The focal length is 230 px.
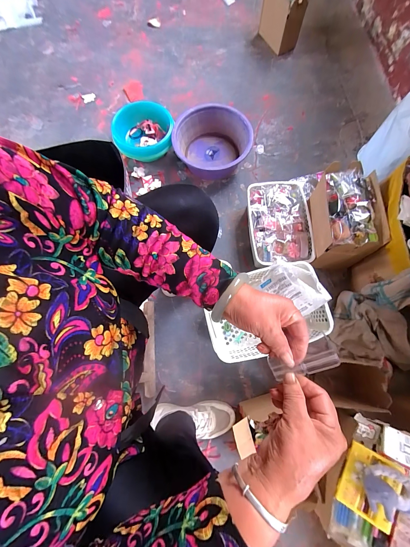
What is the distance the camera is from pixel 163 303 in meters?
0.793

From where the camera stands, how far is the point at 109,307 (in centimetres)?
26.2

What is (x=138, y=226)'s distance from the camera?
0.297 meters

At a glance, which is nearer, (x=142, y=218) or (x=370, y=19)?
(x=142, y=218)

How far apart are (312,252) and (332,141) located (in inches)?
22.16

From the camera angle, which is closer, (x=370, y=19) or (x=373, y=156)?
(x=373, y=156)

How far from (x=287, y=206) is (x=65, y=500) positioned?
80.3 centimetres

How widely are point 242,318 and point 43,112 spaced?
1.412 metres

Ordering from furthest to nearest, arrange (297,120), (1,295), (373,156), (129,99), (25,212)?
(129,99)
(297,120)
(373,156)
(25,212)
(1,295)

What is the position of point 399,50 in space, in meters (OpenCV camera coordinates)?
(0.786, -0.903, 0.938)

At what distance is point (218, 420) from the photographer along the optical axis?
662 mm

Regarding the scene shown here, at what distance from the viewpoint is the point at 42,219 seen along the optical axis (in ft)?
0.677

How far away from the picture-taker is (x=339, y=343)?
2.423ft

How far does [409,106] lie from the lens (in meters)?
0.704

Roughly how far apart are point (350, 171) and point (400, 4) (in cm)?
82.1

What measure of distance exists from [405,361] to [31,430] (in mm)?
897

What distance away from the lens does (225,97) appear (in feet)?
3.483

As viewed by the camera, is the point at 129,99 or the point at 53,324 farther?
the point at 129,99

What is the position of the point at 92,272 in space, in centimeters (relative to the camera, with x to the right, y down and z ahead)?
(-12.8, -0.1, 26.5)

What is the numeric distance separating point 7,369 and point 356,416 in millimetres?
651

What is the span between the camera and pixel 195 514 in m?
0.224

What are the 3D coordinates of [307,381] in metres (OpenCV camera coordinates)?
(0.119, 0.124, 0.268)

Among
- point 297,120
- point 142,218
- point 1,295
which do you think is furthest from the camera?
point 297,120
